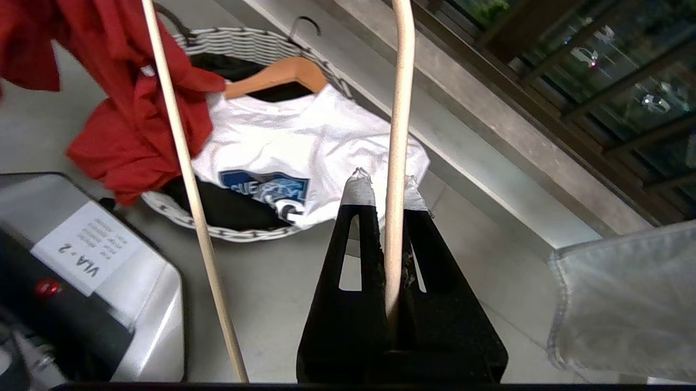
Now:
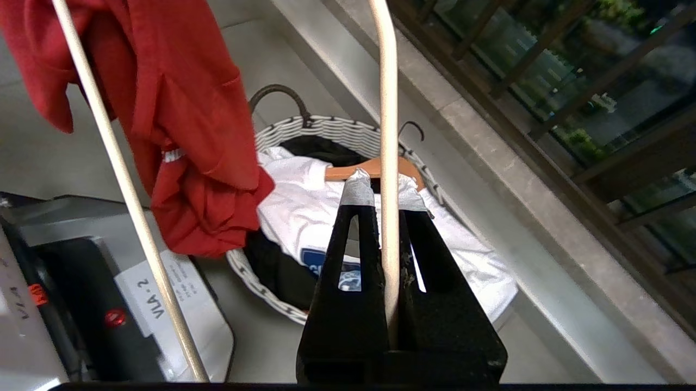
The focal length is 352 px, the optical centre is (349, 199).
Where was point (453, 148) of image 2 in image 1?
[358, 38]
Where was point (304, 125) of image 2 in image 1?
[187, 43]
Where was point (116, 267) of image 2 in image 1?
[27, 241]
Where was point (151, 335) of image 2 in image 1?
[94, 293]
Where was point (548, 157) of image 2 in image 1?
[449, 28]
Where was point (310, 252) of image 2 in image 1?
[228, 173]
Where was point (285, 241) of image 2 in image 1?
[200, 170]
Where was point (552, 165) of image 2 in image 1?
[454, 36]
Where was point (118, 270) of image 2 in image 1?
[32, 243]
